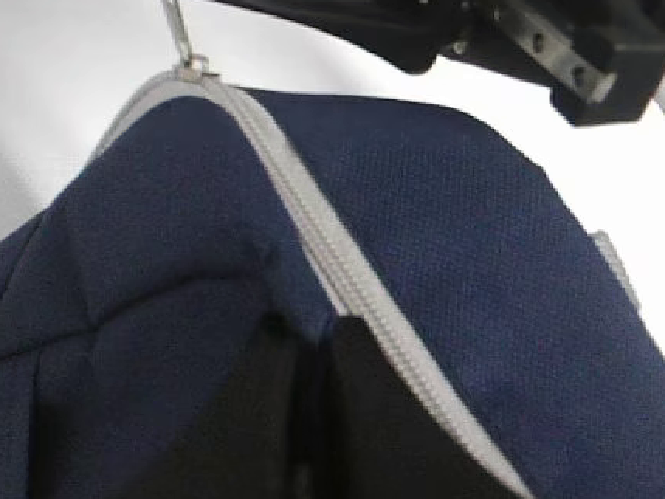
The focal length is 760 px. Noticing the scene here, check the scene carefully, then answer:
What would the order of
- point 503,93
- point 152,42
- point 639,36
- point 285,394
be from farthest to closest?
point 503,93 > point 152,42 > point 639,36 > point 285,394

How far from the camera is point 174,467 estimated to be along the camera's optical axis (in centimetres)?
7.6

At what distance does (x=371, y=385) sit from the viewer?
0.096m

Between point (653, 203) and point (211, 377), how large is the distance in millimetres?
583

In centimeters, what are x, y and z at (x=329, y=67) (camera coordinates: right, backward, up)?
(-0.2, -46.5, 11.3)

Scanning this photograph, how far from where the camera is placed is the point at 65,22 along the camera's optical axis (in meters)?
0.367

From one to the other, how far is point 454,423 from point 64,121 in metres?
0.285

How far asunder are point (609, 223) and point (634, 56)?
442 mm

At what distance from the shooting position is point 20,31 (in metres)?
0.351

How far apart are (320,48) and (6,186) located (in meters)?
0.219

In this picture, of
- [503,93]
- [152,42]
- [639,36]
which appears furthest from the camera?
[503,93]

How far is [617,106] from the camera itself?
7.00 inches

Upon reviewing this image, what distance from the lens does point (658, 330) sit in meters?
0.571

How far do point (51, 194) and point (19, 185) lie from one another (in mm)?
14

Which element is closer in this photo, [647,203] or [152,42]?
[152,42]

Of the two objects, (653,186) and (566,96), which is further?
(653,186)

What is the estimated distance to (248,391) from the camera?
0.093m

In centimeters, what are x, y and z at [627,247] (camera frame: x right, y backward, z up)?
(22.2, -58.9, 0.2)

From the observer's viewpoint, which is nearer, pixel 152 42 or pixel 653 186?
pixel 152 42

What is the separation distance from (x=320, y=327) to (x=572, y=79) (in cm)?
9.7

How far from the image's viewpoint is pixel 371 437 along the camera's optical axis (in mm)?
84

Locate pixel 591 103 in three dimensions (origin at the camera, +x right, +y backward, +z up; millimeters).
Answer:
(59, -176, 34)

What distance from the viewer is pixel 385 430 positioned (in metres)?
0.086
